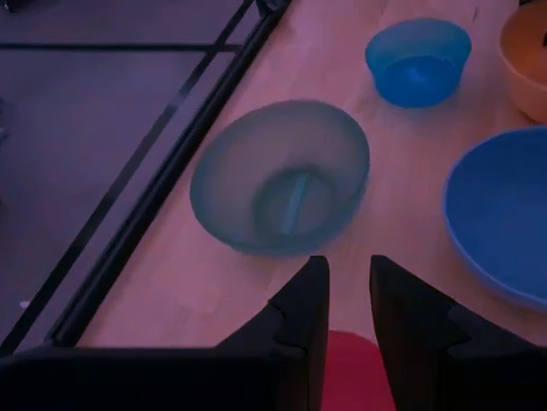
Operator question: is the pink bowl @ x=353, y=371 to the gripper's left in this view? No
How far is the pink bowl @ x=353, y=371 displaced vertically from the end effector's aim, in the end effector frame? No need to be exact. Down 16 cm
